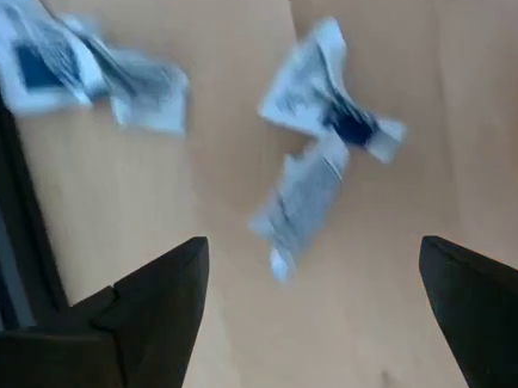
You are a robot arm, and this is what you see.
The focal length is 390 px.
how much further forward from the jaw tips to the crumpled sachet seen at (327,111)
3.5 cm
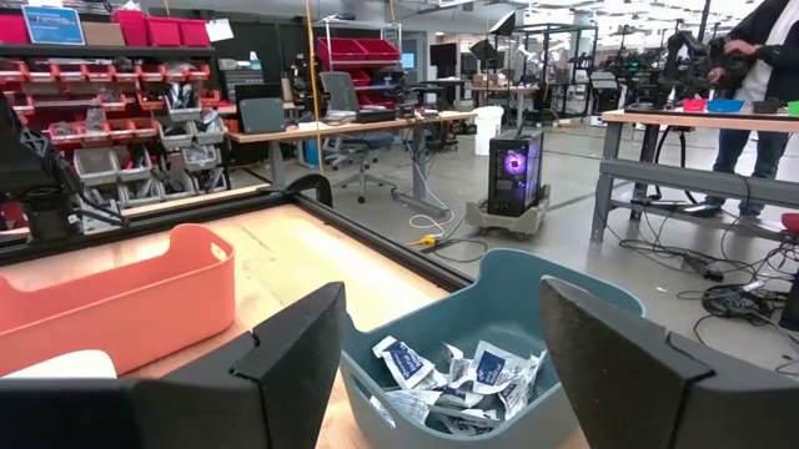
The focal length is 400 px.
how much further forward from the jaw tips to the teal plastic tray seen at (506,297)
23.7 cm
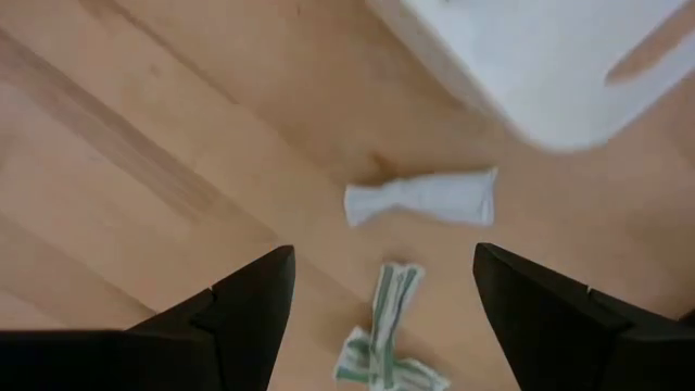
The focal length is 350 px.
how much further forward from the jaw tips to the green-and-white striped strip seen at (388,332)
7.8 cm
